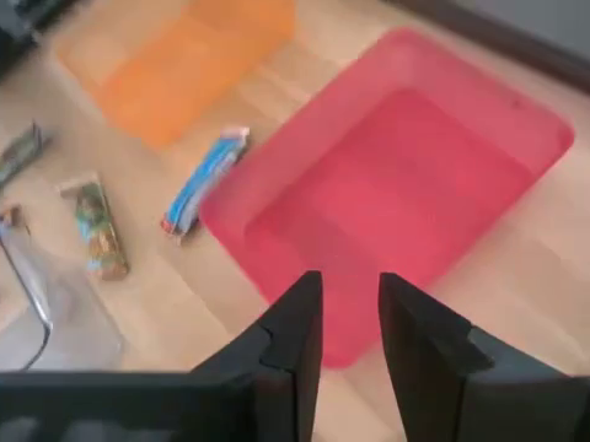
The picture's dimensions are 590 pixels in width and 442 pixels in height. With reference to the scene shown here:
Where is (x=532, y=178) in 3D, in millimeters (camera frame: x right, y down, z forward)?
(208, -37, 335)

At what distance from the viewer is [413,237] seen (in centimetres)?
35.5

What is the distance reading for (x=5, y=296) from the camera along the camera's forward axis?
0.462m

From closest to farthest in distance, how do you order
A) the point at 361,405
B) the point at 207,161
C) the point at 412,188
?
the point at 361,405 < the point at 412,188 < the point at 207,161

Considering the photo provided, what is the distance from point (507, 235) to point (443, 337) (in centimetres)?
30.4

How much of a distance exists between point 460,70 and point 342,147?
143 mm

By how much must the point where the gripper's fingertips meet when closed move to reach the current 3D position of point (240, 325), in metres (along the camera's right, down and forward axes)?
(-0.067, 0.080, 0.269)

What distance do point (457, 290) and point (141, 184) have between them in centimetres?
36.0

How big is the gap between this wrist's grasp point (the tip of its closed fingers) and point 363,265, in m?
0.256

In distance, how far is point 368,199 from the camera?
380mm

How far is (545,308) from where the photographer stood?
0.996 ft

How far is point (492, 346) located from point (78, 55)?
0.674 meters

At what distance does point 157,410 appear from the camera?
0.116 ft

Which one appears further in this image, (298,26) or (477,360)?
(298,26)

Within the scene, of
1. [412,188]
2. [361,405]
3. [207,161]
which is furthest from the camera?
[207,161]

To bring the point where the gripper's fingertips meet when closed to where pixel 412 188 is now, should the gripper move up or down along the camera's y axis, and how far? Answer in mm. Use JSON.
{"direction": "up", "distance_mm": 50}

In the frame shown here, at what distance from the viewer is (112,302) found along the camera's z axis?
0.423 meters

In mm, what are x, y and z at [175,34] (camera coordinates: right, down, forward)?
(-161, -251, 544)

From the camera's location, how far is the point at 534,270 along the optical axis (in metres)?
0.315

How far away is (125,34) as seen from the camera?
1.872 ft

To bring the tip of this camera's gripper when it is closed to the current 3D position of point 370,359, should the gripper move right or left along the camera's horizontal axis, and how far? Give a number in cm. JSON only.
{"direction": "right", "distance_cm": 4.8}

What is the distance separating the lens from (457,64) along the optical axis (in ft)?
1.307

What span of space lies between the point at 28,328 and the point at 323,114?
39.1 centimetres

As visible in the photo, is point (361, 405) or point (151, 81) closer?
point (361, 405)

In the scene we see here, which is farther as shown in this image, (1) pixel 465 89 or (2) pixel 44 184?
(2) pixel 44 184

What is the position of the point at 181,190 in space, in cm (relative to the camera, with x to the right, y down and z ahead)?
(-11.8, -3.2, 42.4)

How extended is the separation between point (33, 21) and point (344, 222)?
585mm
